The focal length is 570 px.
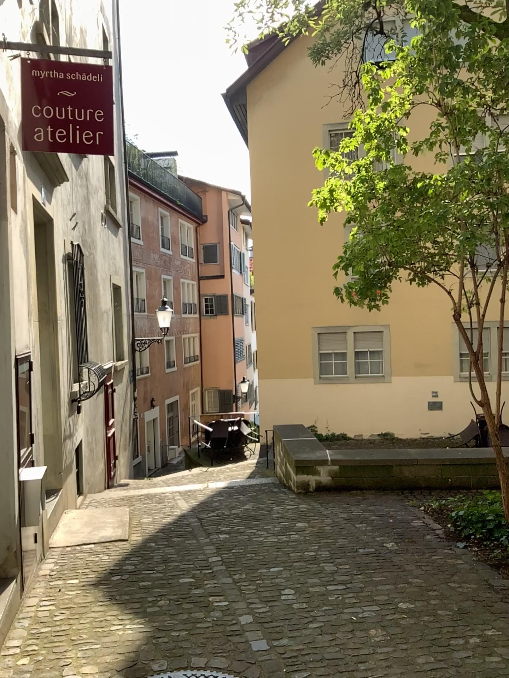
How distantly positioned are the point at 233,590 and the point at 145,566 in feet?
2.59

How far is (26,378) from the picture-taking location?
11.8 ft

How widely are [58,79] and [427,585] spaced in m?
3.67

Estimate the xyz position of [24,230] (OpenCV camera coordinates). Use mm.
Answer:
(-1457, -671, 3574)

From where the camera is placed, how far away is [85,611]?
3.31m

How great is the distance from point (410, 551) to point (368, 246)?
2.47 metres

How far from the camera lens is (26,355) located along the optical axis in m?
3.59

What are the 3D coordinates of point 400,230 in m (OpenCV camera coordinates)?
(1.11, -0.82, 4.35)

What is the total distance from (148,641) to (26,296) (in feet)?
6.99

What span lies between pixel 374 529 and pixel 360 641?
2065 millimetres

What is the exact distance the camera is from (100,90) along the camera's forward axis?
2.93 meters

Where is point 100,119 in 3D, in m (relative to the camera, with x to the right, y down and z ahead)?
(-0.80, -1.12, 2.92)

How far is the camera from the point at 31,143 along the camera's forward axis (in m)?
2.86

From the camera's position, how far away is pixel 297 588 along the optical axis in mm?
3641

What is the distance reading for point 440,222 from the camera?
12.8ft

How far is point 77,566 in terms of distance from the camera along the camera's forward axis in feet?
13.5

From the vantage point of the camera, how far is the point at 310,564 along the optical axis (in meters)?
4.08
